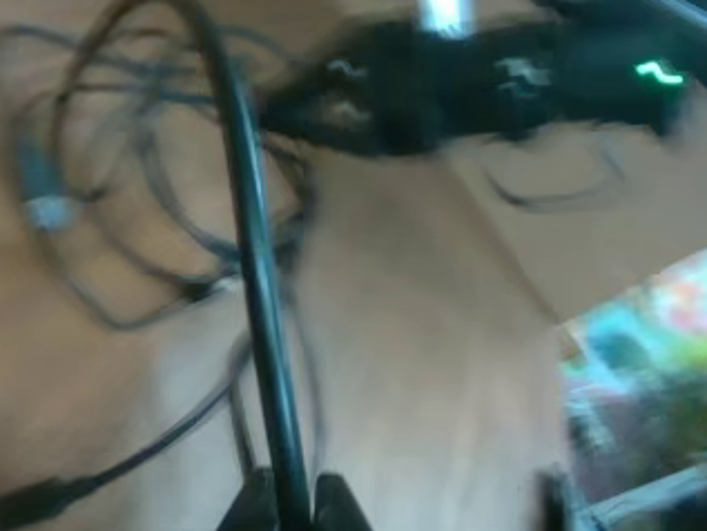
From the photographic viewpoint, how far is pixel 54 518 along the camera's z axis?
248mm

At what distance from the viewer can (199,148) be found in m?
0.452

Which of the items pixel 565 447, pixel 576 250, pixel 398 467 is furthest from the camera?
pixel 576 250

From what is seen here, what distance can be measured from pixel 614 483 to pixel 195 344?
7.468 feet

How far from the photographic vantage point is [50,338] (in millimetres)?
284

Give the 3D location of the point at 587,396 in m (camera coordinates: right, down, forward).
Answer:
(0.758, 0.424, 2.423)

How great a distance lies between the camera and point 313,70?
0.355m

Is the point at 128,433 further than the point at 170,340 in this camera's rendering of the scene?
No

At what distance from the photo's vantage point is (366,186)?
657 mm

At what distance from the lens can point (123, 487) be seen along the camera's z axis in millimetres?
279

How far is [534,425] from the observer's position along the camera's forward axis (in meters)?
0.712

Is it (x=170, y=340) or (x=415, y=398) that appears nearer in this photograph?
(x=170, y=340)

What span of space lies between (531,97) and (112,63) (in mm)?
242

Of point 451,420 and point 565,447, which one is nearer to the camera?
point 451,420

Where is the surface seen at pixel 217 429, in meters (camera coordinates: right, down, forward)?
(-0.065, 0.077, 0.341)

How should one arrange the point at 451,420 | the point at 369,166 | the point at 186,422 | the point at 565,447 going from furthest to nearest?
the point at 565,447
the point at 369,166
the point at 451,420
the point at 186,422

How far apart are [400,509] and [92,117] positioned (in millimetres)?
287

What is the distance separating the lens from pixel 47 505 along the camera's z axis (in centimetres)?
24.9

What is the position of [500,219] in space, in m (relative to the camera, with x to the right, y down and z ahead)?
(0.190, -0.060, 0.961)

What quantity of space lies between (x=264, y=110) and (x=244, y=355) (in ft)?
0.426

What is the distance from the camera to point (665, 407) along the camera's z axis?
92.26 inches

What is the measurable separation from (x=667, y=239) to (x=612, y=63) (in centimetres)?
66.4

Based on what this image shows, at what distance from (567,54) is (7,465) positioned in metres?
0.283
